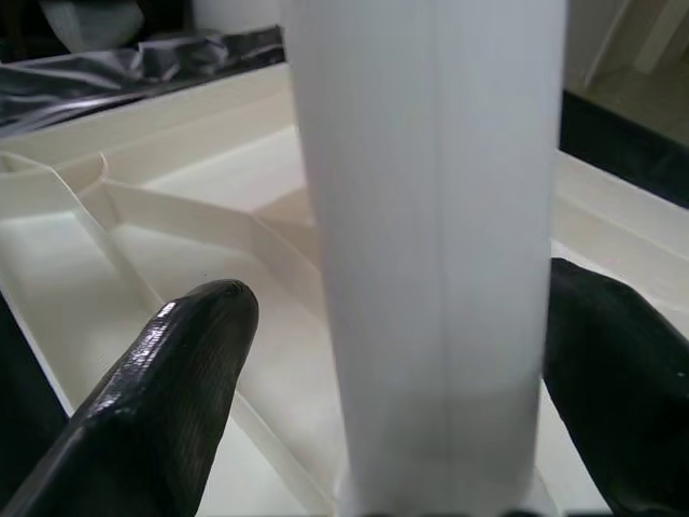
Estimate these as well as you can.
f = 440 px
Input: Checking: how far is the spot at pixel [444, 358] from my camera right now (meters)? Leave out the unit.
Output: 0.064
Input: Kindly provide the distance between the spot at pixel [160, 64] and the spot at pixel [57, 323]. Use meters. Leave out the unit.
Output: 0.338
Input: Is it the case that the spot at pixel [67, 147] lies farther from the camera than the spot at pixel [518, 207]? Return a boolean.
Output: true
